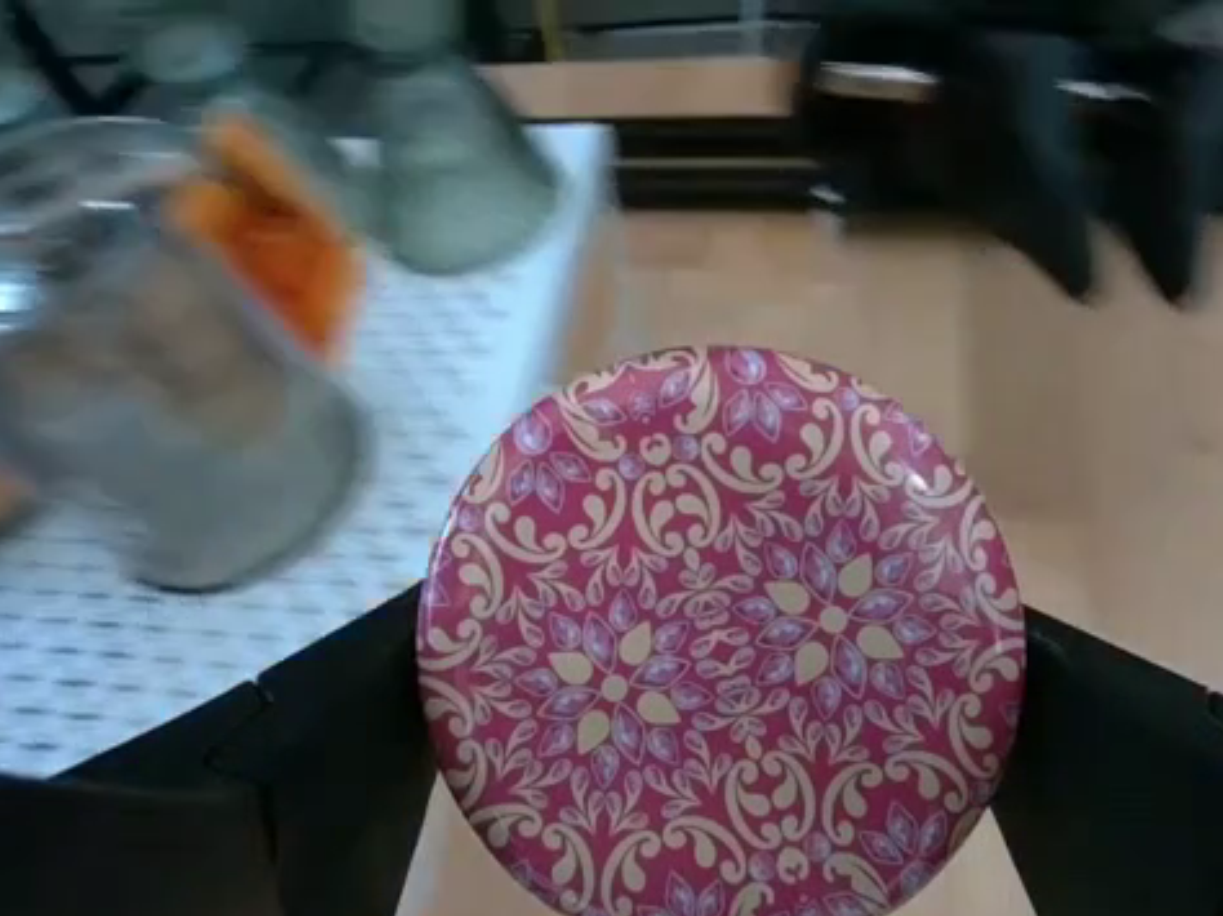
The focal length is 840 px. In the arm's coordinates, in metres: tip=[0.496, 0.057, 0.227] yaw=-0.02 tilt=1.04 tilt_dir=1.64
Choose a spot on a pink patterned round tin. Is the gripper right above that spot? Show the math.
Pink patterned round tin: at (723, 633)
Spot straight below the gripper: (698, 619)
Error right in the picture: about 0.003 m
Error up in the picture: about -0.014 m
Picture right, in the arm's axes = (cos(yaw), sin(yaw)) = (cos(-0.02), sin(-0.02)) = (1.000, -0.020)
Picture up, in the arm's axes = (-sin(yaw), cos(yaw)) = (0.020, 1.000)
Move = error right * picture right + error up * picture up = 0.003 * (1.000, -0.020) + (-0.014) * (0.020, 1.000) = (0.003, -0.014) m
Target = tip + move = (0.496, 0.057) + (0.003, -0.014) = (0.499, 0.043) m
Distance to move = sqrt(0.003^2 + (-0.014)^2) = 0.014 m
Lined up (within 0.02 m)? 0.014 < 0.02, so yes
